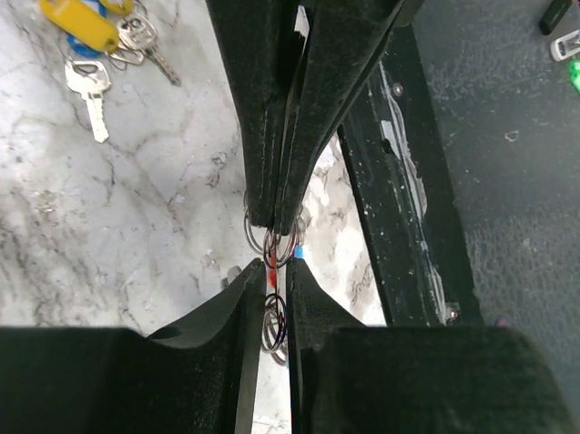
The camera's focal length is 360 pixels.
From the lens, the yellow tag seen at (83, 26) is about nine inches away.
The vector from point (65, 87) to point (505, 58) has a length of nineteen inches.
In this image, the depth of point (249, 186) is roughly four inches.
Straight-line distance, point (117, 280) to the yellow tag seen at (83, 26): six inches.
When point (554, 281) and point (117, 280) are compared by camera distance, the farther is point (554, 281).
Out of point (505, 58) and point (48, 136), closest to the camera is point (48, 136).
